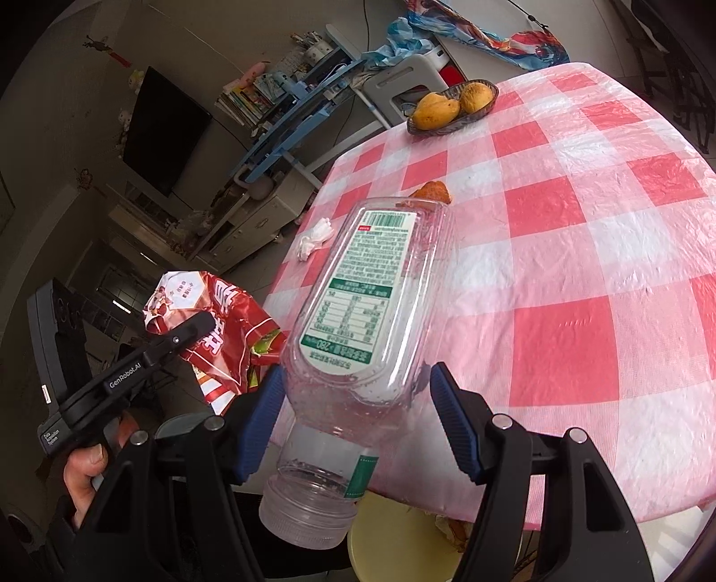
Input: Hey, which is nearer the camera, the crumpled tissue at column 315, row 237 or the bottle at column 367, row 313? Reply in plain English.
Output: That's the bottle.
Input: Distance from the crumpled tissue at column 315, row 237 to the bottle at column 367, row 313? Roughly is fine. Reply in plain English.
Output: Around 22 centimeters, point to point.
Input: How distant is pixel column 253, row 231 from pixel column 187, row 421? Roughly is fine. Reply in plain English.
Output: It's about 145 centimeters.
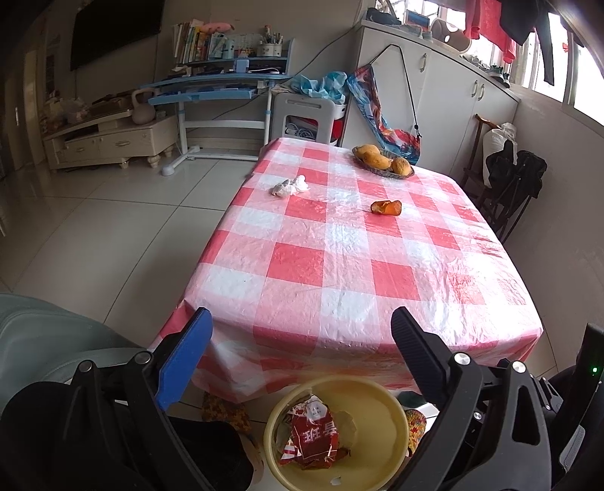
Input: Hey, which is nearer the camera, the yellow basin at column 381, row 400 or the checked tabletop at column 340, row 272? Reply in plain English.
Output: That's the checked tabletop.
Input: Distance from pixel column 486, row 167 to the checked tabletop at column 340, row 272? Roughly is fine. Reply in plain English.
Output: Around 141 centimeters, point to point.
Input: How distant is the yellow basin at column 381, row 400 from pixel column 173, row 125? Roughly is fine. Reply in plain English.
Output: It's about 172 centimeters.
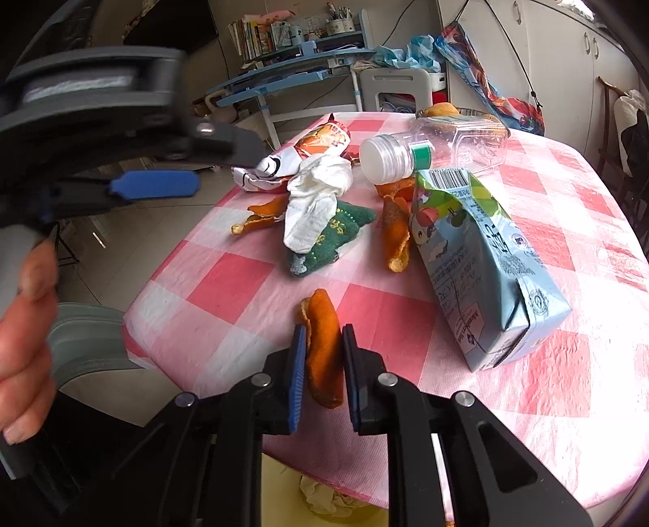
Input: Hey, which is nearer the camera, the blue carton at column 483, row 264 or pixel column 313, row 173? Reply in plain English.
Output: That's the blue carton at column 483, row 264.
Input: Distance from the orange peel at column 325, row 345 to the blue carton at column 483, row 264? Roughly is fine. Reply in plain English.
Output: Around 8 centimeters, point to point.
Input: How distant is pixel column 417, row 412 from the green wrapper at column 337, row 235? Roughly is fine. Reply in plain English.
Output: It's about 11 centimeters.
